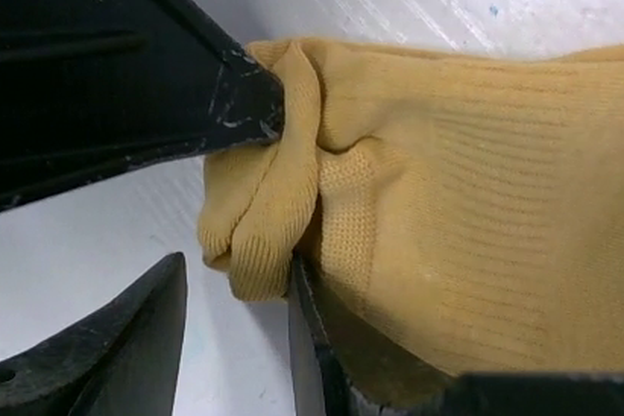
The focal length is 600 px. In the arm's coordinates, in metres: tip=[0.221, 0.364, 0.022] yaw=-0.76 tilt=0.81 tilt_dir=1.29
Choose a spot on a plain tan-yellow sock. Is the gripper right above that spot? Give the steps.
Plain tan-yellow sock: pixel (526, 214)
Going straight down, the gripper lands at: (235, 271)
Error right in the picture ≈ 0.066 m
Error up in the picture ≈ 0.020 m
Picture right, in the arm's axes = (cos(yaw), sin(yaw)) = (cos(-0.76), sin(-0.76)) = (0.725, -0.689)
Picture up, in the arm's axes = (-sin(yaw), cos(yaw)) = (0.689, 0.725)
Move = error right × picture right + error up × picture up = 0.066 × (0.725, -0.689) + 0.020 × (0.689, 0.725) = (0.062, -0.031) m
Target = tip + move = (0.221, 0.364) + (0.062, -0.031) = (0.283, 0.333) m
Distance to move = √(0.062² + (-0.031)²) = 0.069 m
Lined up (within 0.02 m)? 0.069 ≥ 0.02, so no
